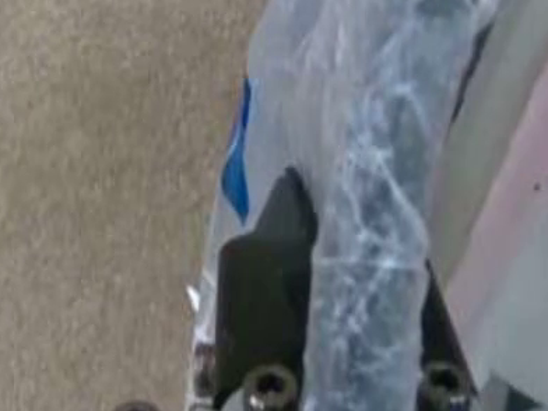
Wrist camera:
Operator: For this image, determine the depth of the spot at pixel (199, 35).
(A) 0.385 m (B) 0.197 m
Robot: (A)
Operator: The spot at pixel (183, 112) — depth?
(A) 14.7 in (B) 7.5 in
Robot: (A)
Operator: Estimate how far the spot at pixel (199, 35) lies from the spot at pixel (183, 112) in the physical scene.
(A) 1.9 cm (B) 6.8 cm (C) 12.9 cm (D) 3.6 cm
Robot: (D)
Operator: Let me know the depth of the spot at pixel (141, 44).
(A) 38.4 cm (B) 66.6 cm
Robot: (A)
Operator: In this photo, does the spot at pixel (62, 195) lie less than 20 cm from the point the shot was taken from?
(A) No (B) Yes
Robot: (A)
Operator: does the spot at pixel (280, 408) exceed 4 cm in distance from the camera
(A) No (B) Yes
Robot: (B)
